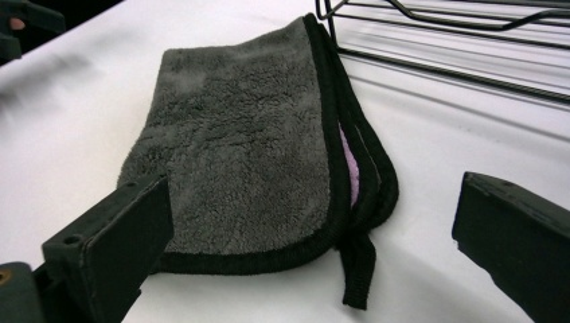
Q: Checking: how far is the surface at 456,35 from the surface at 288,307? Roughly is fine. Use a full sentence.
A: Measured in 3D, the distance from the surface at 456,35 to the surface at 288,307 is 0.23 metres.
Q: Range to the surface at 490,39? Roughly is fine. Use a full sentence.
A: The surface at 490,39 has a depth from the camera of 0.21 metres.
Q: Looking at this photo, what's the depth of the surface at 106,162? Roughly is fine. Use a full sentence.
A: The surface at 106,162 is at a depth of 0.24 metres.
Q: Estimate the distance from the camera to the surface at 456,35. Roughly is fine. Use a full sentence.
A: The surface at 456,35 is at a depth of 0.22 metres.
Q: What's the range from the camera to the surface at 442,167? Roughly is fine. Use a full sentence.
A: The surface at 442,167 is at a depth of 0.16 metres.
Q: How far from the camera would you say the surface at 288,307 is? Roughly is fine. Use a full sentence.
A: The camera sees the surface at 288,307 at a depth of 0.13 metres.
